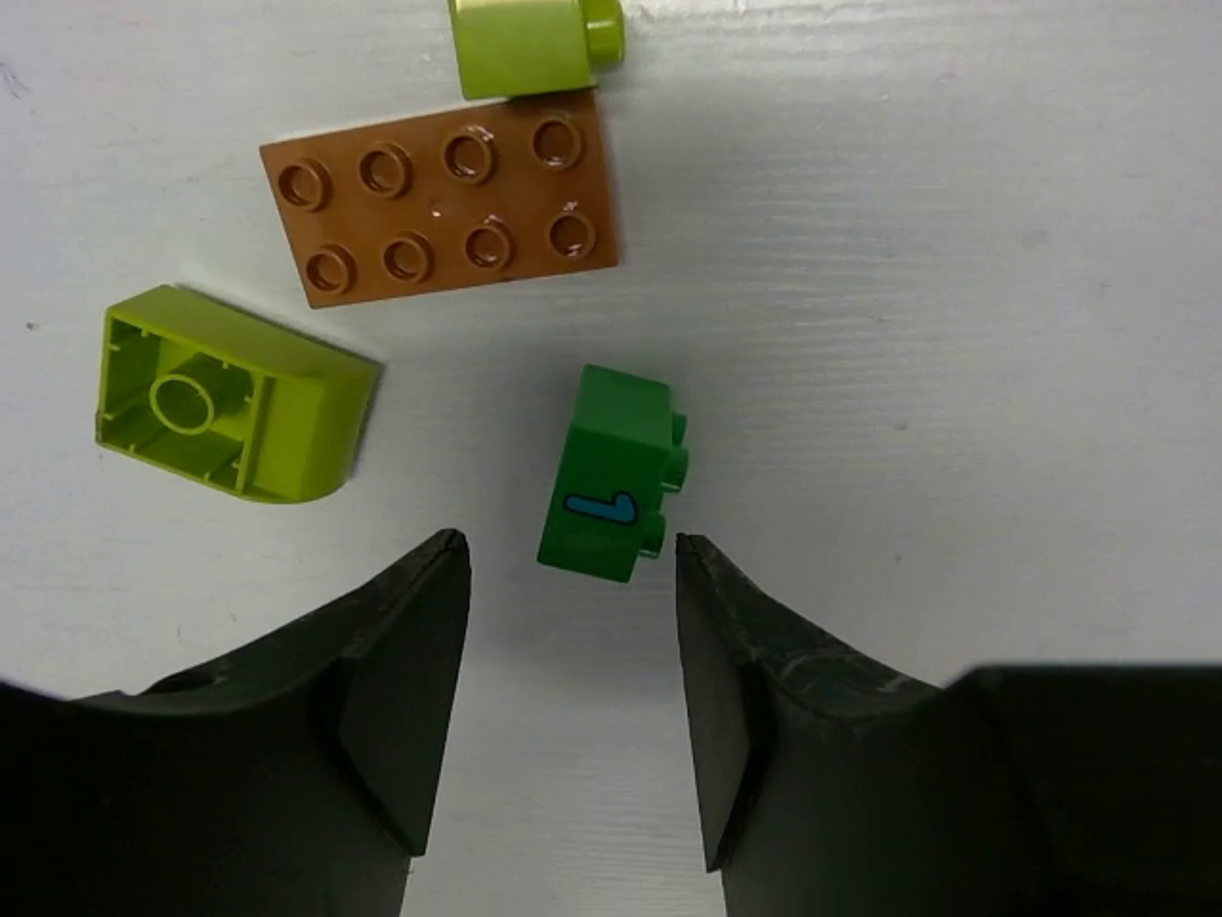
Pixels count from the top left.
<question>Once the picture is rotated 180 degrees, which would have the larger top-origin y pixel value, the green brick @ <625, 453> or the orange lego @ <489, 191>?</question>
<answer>the orange lego</answer>
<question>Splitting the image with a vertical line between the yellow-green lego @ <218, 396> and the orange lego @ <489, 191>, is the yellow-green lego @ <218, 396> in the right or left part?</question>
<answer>left</answer>
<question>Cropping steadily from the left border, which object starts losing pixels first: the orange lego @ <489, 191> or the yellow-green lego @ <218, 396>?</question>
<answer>the yellow-green lego</answer>
